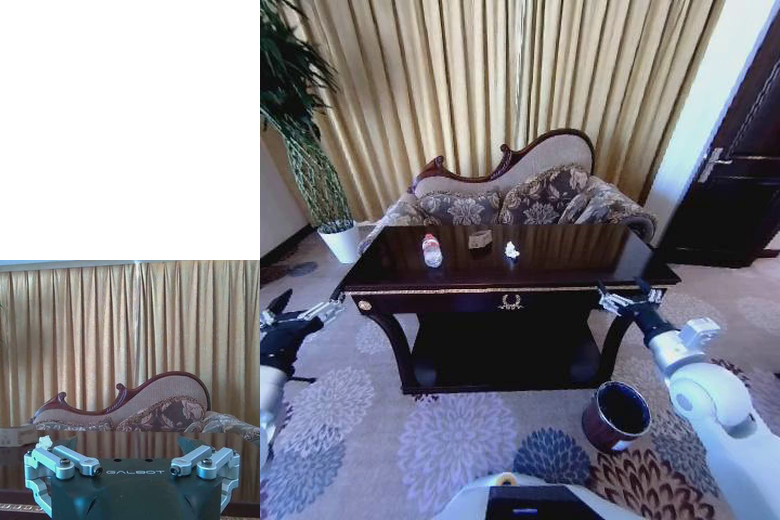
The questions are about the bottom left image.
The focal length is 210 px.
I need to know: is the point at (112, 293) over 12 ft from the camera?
No
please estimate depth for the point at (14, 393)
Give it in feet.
8.3 ft
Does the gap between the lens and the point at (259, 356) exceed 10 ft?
No
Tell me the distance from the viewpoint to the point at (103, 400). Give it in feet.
8.3 ft
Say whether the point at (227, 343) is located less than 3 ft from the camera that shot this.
No
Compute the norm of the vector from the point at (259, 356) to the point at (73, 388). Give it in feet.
7.1 ft
